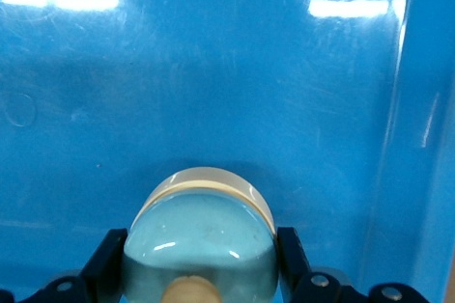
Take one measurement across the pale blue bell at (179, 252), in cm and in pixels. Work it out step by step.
True size ≈ 5.5 cm
Edge pixels: (124, 252), (276, 252)
Apparent size = 276 - 124 = 152 px
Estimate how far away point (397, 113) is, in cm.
16.1
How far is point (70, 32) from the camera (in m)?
0.171
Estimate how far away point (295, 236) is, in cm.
14.4
